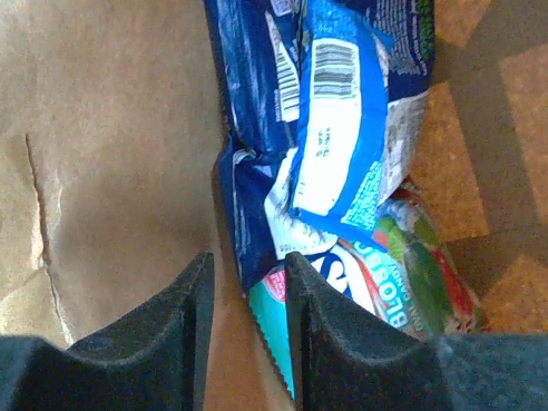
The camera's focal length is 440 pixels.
1. Which is nearer in depth, the spot at column 421, row 367 or the spot at column 411, row 340?
the spot at column 421, row 367
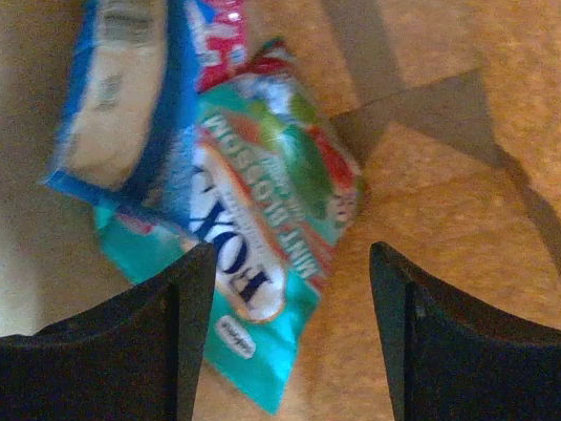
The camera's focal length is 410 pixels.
2. Which is nearer in depth, the spot at column 106, row 370 or the spot at column 151, row 314?
the spot at column 106, row 370
